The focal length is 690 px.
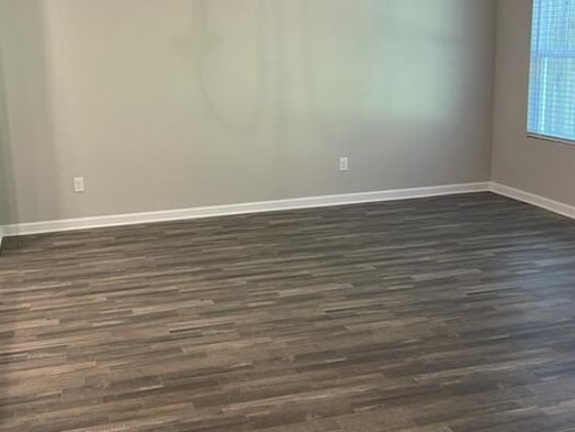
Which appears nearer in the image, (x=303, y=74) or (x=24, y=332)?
(x=24, y=332)

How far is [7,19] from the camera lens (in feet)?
16.6

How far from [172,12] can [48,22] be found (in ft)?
3.08

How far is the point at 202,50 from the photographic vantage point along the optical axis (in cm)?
554

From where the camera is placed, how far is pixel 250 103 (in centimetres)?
576

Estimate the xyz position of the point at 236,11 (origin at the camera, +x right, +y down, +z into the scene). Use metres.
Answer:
(-0.41, -1.64, 5.56)

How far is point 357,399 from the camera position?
2.78 meters

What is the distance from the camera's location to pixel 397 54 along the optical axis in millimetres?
6060

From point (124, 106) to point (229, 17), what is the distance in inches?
43.4

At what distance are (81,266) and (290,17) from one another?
266cm

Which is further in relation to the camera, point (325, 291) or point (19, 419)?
point (325, 291)

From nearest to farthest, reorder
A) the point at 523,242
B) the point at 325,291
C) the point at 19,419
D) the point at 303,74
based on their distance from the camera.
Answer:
1. the point at 19,419
2. the point at 325,291
3. the point at 523,242
4. the point at 303,74

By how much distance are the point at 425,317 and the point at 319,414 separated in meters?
1.14

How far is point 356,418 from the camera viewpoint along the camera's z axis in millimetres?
2647

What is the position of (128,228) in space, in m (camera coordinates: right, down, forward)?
(-1.27, 0.10, 5.51)

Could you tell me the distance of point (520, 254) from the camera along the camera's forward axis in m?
4.64

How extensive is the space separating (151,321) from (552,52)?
4000 mm

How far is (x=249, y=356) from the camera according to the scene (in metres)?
3.18

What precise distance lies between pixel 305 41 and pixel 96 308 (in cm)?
304

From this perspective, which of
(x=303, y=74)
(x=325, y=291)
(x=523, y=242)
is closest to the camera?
(x=325, y=291)

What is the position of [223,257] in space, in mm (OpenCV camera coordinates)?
(-433, 281, 4671)

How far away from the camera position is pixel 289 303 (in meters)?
3.82

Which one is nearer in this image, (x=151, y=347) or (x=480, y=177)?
(x=151, y=347)
